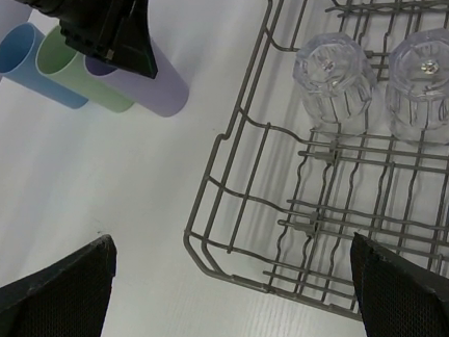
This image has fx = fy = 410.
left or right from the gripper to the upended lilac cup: left
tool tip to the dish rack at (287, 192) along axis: 21.4 cm
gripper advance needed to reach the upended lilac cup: 35.7 cm
